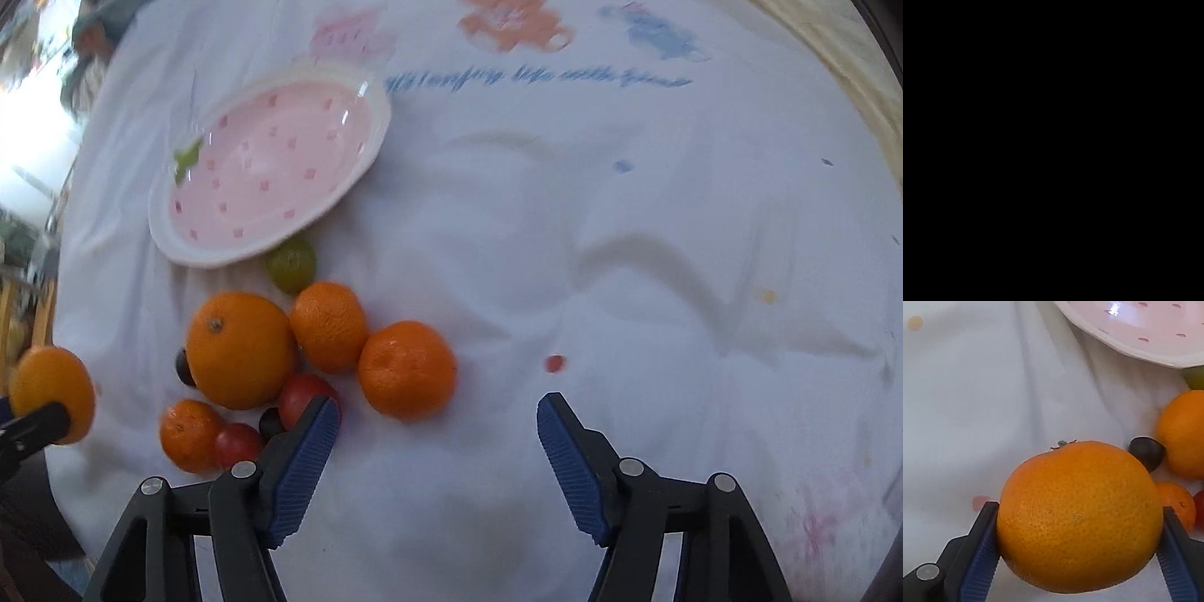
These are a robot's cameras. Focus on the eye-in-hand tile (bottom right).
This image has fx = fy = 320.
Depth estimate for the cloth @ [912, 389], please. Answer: approximately 0.175 m
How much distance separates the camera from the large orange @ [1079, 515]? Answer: approximately 0.089 m
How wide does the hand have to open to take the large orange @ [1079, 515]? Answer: approximately 0.054 m
